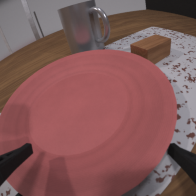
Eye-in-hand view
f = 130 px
sensor-to-point x=97, y=104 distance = 5 in
direct distance the plate located at x=88, y=125–the mug located at x=84, y=26 = 7 in
nearer the camera, the mug located at x=84, y=26 or the plate located at x=88, y=125 = the plate
sensor-to-block located at x=152, y=48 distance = 6 in
